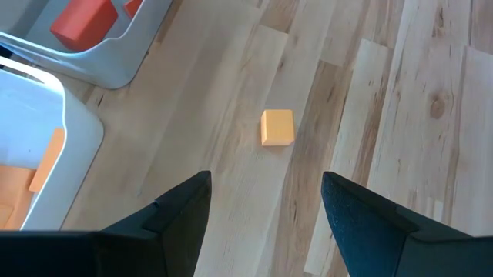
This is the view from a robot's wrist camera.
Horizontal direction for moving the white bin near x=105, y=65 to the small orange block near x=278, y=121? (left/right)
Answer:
Right
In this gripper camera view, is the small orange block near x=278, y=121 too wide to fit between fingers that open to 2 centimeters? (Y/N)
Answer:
Y
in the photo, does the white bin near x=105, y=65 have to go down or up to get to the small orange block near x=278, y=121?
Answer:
Down
